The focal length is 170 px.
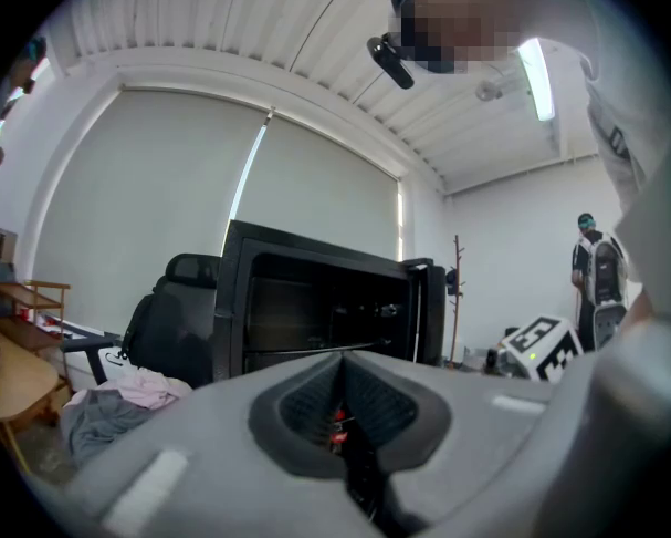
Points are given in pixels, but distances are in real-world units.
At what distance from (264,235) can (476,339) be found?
279.0cm

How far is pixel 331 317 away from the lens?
564 mm

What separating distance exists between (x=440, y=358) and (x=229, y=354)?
1.282ft

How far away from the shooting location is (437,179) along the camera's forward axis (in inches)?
82.54

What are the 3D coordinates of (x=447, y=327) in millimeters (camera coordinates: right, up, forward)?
(1618, -841, 2084)

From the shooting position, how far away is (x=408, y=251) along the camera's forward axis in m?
1.808

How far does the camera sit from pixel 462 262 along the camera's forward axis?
6.992 ft

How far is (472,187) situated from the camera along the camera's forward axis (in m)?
2.035

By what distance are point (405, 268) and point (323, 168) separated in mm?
1451

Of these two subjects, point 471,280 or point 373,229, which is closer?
point 373,229

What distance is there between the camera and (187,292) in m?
0.663

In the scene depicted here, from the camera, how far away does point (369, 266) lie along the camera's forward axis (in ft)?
0.930

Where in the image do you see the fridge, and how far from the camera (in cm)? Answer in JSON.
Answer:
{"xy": [307, 311], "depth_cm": 52.1}

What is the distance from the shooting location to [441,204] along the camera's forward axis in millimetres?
2274

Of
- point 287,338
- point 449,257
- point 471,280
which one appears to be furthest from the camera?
point 449,257

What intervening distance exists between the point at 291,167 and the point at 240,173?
1.378 feet

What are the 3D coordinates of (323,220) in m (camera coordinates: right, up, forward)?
(-0.104, 0.413, 1.392)

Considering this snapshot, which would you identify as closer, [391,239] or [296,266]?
[296,266]
